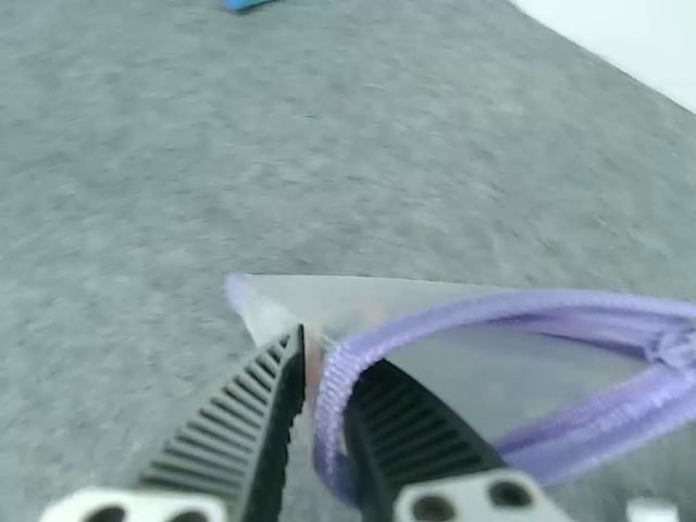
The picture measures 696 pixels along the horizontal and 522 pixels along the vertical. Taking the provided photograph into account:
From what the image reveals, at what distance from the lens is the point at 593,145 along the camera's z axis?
0.415 meters

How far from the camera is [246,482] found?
8.0 cm

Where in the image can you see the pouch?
(488, 326)

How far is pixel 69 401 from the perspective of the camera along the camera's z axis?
263mm

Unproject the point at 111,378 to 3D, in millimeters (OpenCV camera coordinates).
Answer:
(-129, 64, 271)

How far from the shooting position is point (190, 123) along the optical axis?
34.6 centimetres

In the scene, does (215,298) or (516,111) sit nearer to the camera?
(215,298)

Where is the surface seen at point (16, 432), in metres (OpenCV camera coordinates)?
(-0.169, 0.088, 0.252)

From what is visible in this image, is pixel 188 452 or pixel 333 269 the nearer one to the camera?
pixel 188 452

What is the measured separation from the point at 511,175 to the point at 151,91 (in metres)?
0.275

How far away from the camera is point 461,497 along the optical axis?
0.074 meters

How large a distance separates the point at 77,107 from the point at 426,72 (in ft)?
0.872

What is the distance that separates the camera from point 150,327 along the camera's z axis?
0.937ft

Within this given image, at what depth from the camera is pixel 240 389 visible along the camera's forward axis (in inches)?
4.09

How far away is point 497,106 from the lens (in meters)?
0.411

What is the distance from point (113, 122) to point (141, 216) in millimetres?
75

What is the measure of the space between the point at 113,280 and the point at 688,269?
16.30 inches

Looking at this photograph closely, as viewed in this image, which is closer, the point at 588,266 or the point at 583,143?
the point at 588,266
